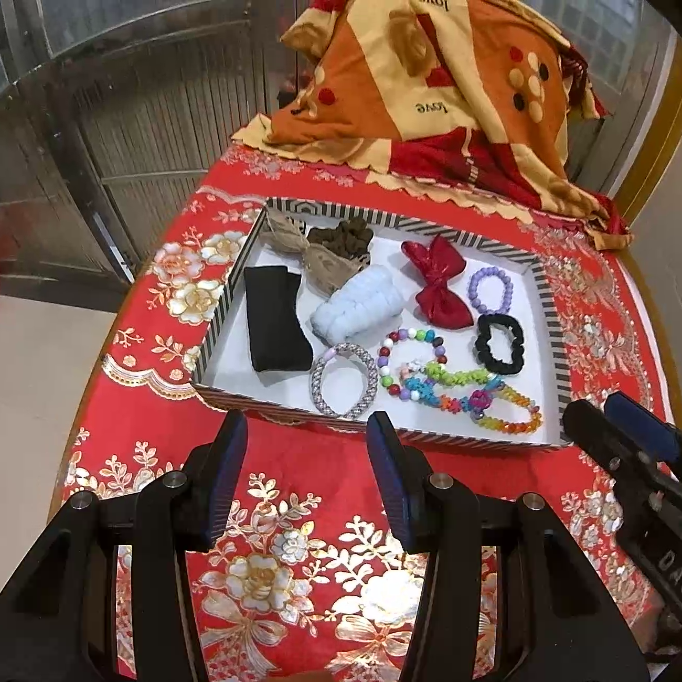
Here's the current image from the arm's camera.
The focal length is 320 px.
1. So the gripper opens to 2 centimetres. Is the pale blue scrunchie located at [357, 310] too wide for it? Write 1 for yes and 0 for no.
1
2. which way does the black headband need to move to get to the black scrunchie located at [486, 341]? left or right?
Right.
3. In the wrist camera image, does the black scrunchie located at [486, 341] need to be moved right or left to be at the pale blue scrunchie located at [357, 310]?
Left.
4. If the robot picked up the black headband, which horizontal direction would it need to carry it to reach the striped-rim tray located at [550, 315]?
Right.
5. Which way along the image's horizontal axis does the red bow need to go to meet the black headband? Reply with left or right.
Left.
